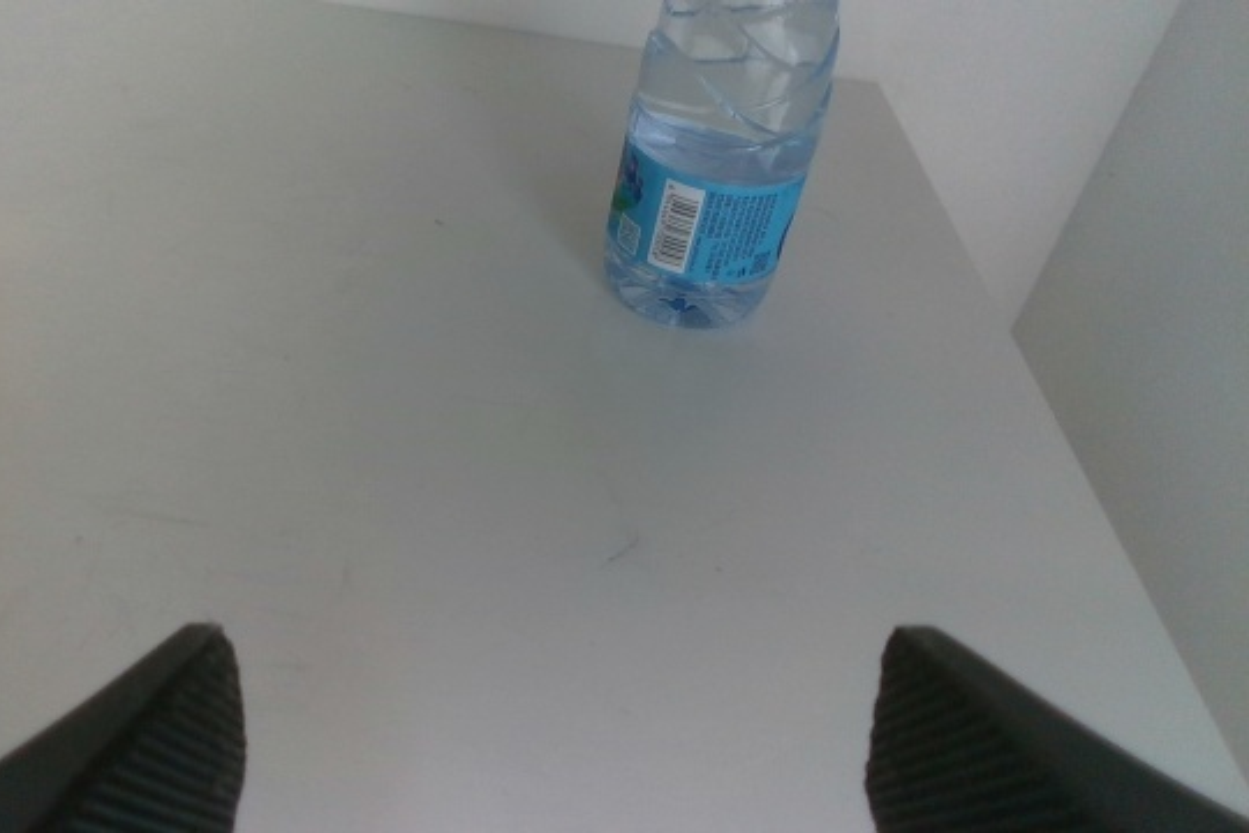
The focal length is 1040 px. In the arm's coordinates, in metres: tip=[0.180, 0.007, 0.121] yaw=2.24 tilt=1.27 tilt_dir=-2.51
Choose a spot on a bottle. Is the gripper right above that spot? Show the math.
Bottle: at (743, 54)
Spot straight below the gripper: below the image
Gap right in the image ≈ 0.068 m
Gap up in the image ≈ 0.255 m
Image right, in the arm's axes = (cos(yaw), sin(yaw)) = (cos(2.24), sin(2.24)) = (-0.620, 0.784)
Image up, in the arm's axes = (-sin(yaw), cos(yaw)) = (-0.784, -0.620)
Move = gap right × image right + gap up × image up = 0.068 × (-0.620, 0.784) + 0.255 × (-0.784, -0.620) = (-0.242, -0.105) m
Goal = tip + move = (0.180, 0.007) + (-0.242, -0.105) = (-0.062, -0.098) m
Distance to move = √((-0.242)² + (-0.105)²) = 0.264 m
Lined up (within 0.02 m)? 0.264 ≥ 0.02, so no
